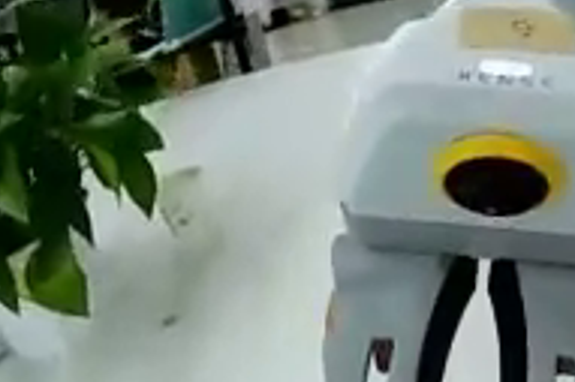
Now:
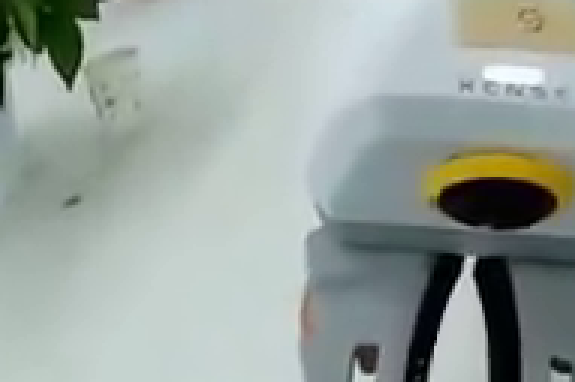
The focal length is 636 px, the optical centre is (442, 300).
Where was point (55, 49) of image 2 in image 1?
[132, 185]
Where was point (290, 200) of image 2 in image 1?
hidden
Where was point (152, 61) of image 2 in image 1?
[212, 176]
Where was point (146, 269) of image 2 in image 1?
[255, 378]
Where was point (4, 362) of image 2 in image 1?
out of view
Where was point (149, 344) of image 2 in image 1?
out of view
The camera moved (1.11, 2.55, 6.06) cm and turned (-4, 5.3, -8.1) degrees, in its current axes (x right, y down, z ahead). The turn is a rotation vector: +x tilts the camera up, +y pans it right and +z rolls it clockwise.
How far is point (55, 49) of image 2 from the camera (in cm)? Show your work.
Match in image 1: (132, 185)
Lens distortion: too large to triangulate
Estimated depth ≈ 44.4 cm
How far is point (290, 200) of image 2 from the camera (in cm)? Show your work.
Match in image 1: hidden, so can't triangulate
Estimated depth ≈ 48.7 cm
